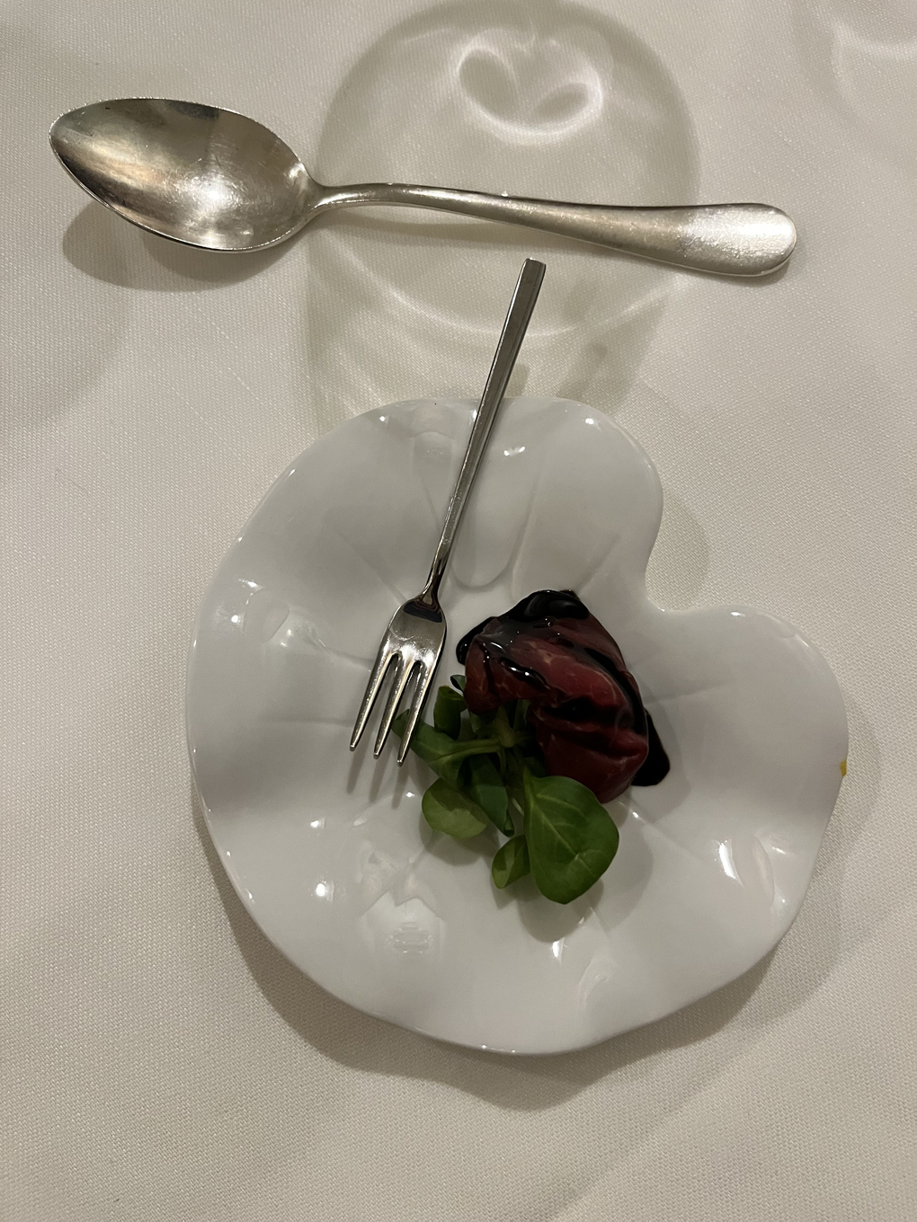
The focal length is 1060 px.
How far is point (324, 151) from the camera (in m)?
0.30
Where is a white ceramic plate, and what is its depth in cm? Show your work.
Position in the image: (369, 815)
Opposite edges: (261, 508), (740, 971)
Size in pixels = √((740 − 261)² + (971 − 508)²) = 666 px
Real size ≈ 15.8 cm
Distance = focal length × real size ÷ size in pixels = 1060 × 15.8 ÷ 666 = 25.1 cm
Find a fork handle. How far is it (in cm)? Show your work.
Position in the image: (486, 411)
Opposite edges: (425, 599), (536, 259)
Size in pixels = √((536 − 425)² + (599 − 259)²) = 358 px
Real size ≈ 8.7 cm
Distance = focal length × real size ÷ size in pixels = 1060 × 8.7 ÷ 358 = 25.8 cm
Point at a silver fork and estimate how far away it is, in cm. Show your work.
Position in the image: (423, 611)
Opposite edges: (376, 754), (537, 263)
Size in pixels = √((537 − 376)² + (754 − 263)²) = 517 px
Real size ≈ 12.7 cm
Distance = focal length × real size ÷ size in pixels = 1060 × 12.7 ÷ 517 = 26.0 cm
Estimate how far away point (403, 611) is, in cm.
26.3
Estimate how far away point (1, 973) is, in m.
0.27
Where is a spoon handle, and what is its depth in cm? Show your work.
Position in the image: (618, 226)
Opposite edges: (328, 190), (794, 244)
Size in pixels = √((794 − 328)² + (244 − 190)²) = 469 px
Real size ≈ 12.6 cm
Distance = focal length × real size ÷ size in pixels = 1060 × 12.6 ÷ 469 = 28.5 cm
